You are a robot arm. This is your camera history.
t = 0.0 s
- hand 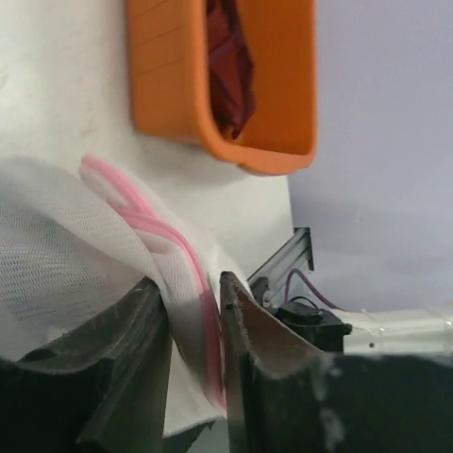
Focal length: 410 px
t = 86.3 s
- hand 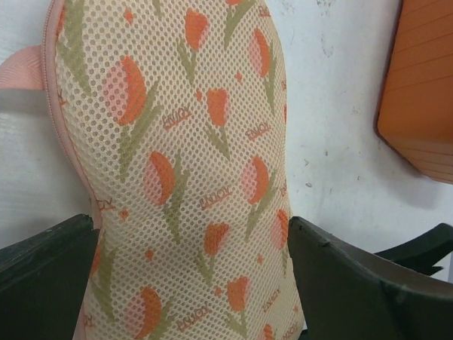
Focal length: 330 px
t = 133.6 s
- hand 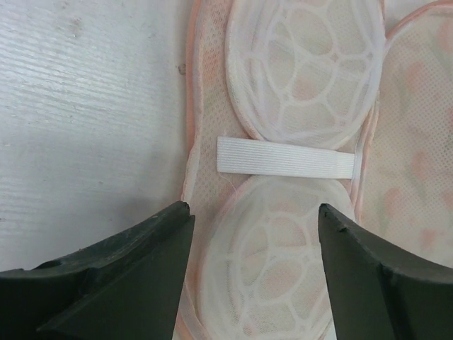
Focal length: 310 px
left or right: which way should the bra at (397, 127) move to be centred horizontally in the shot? Left
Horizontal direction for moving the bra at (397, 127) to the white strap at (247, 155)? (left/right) Left
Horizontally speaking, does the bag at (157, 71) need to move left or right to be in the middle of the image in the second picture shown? Right
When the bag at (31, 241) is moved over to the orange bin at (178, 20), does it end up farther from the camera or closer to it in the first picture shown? Farther
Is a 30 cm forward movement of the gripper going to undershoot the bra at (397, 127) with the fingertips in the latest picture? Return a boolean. False
